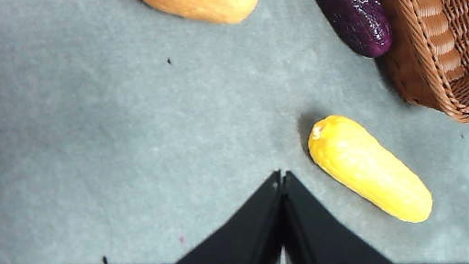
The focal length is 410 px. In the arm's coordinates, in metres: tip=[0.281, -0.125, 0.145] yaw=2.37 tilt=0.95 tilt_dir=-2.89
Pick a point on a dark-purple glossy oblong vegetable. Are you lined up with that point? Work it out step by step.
Dark-purple glossy oblong vegetable: pixel (353, 9)
Spot straight below the gripper: (142, 227)
Gap right in the image ~ 0.141 m
Gap up in the image ~ 0.182 m
Image right, in the arm's axes = (cos(yaw), sin(yaw)) = (cos(2.37), sin(2.37)) = (-0.717, 0.697)
Image up, in the arm's axes = (-sin(yaw), cos(yaw)) = (-0.697, -0.717)
Move = gap right * image right + gap up * image up = 0.141 * (-0.717, 0.697) + 0.182 * (-0.697, -0.717) = (-0.228, -0.032) m
Target = tip + move = (0.281, -0.125) + (-0.228, -0.032) = (0.053, -0.157) m
Distance to move = sqrt((-0.228)**2 + (-0.032)**2) = 0.230 m
Lined up (within 0.02 m)? 0.230 >= 0.02, so no
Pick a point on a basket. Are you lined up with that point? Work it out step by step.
Basket: pixel (454, 60)
Spot straight below the gripper: (142, 227)
Gap right in the image ~ 0.328 m
Gap up in the image ~ 0.205 m
Image right, in the arm's axes = (cos(yaw), sin(yaw)) = (cos(2.37), sin(2.37)) = (-0.717, 0.697)
Image up, in the arm's axes = (-sin(yaw), cos(yaw)) = (-0.697, -0.717)
Move = gap right * image right + gap up * image up = 0.328 * (-0.717, 0.697) + 0.205 * (-0.697, -0.717) = (-0.378, 0.082) m
Target = tip + move = (0.281, -0.125) + (-0.378, 0.082) = (-0.097, -0.043) m
Distance to move = sqrt((-0.378)**2 + 0.082**2) = 0.387 m
Lined up (within 0.02 m)? 0.387 >= 0.02, so no
